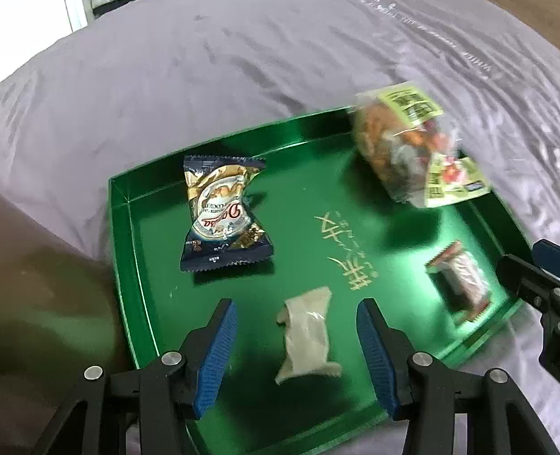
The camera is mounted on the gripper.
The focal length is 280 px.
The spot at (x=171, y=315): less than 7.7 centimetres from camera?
nope

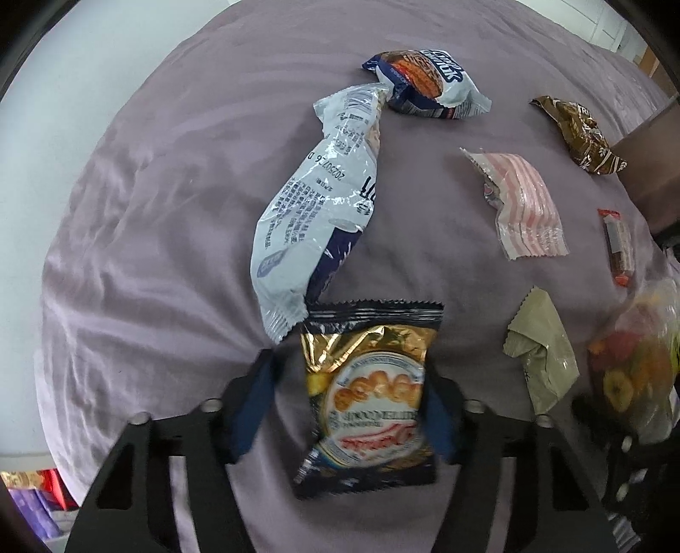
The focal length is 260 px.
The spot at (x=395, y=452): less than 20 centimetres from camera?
yep

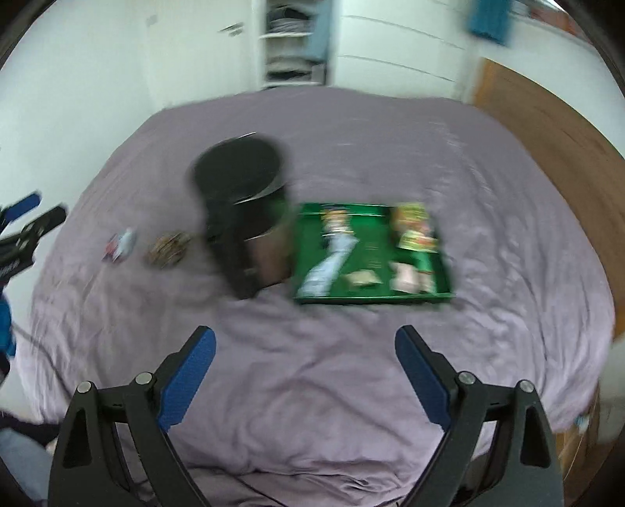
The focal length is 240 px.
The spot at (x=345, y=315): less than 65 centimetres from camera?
yep

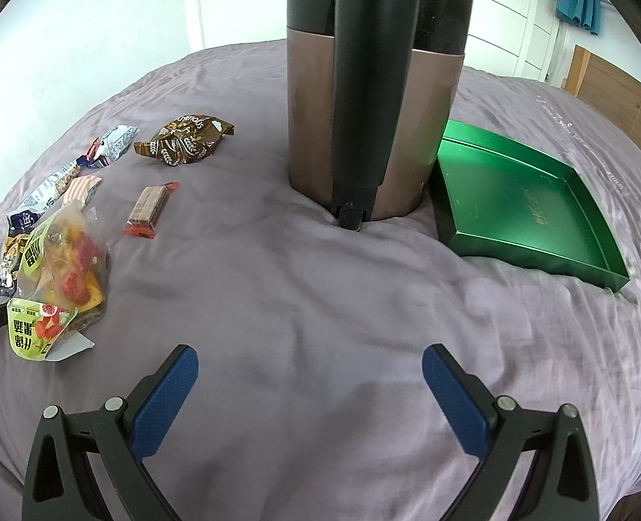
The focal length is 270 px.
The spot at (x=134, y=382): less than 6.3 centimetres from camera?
nope

